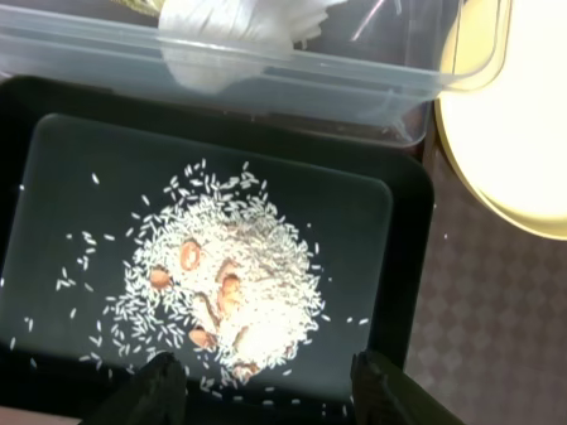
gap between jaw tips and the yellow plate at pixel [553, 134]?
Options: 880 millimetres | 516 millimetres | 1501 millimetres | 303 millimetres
303 millimetres
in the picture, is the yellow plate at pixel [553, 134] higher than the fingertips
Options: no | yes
yes
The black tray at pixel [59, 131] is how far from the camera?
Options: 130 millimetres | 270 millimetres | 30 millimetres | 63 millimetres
270 millimetres
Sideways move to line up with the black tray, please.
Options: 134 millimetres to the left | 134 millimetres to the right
134 millimetres to the left
